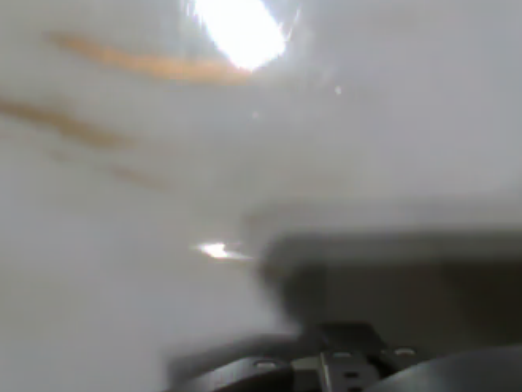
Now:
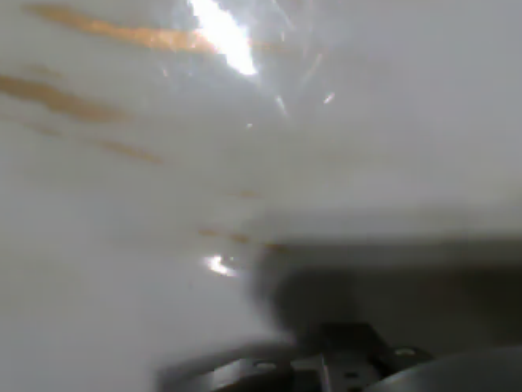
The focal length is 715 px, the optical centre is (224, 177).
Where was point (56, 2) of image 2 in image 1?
[69, 31]
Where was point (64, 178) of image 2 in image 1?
[75, 196]
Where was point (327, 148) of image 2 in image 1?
[323, 170]
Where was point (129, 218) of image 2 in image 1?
[136, 234]
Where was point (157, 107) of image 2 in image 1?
[163, 130]
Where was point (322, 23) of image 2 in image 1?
[319, 51]
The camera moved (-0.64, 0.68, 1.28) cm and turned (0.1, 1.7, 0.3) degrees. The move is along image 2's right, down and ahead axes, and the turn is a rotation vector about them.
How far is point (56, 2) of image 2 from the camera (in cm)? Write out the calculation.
Same point in image 1: (69, 31)
Lens distortion: small
Corrected for the turn = (69, 31) rotated by (-0.1, -1.7, -0.3) degrees = (46, 32)
Shift in y = 32 - 2 = 30 px
Pixels from centre = 32 - 177 = -145 px
Depth = (focal length * move down - pixels from centre * move ahead) / shift = (715 * 0.68 - (-145) * 1.28) / 30 = (486.2 - (-185.6)) / 30 = 671.8 / 30 = 22.4 cm
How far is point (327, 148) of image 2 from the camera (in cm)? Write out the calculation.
Same point in image 1: (323, 170)
Lens distortion: small
Corrected for the turn = (323, 170) rotated by (-0.1, -1.7, -0.3) degrees = (301, 171)
Shift in x = 301 - 327 = -26 px
Pixels from centre = 301 - 224 = 77 px
Depth = (focal length * move right - pixels from centre * move ahead) / shift = (715 * (-0.64) - 77 * 1.28) / (-26) = (-457.6 - 98.56) / (-26) = -556.16 / (-26) = 21.4 cm
